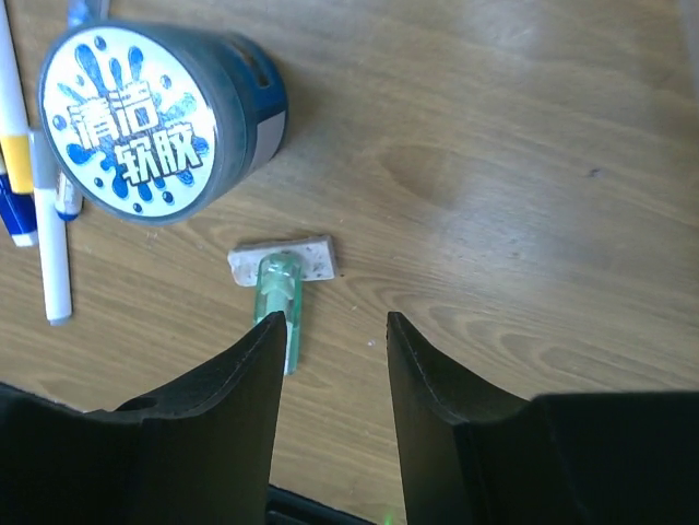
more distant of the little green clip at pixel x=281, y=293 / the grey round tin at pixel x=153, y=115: the little green clip
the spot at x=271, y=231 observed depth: 22.4 cm
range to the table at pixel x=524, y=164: 18.9 cm
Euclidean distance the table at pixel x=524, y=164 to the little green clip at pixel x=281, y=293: 12.8 cm
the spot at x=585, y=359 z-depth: 22.7 cm
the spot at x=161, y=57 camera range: 12.4 cm
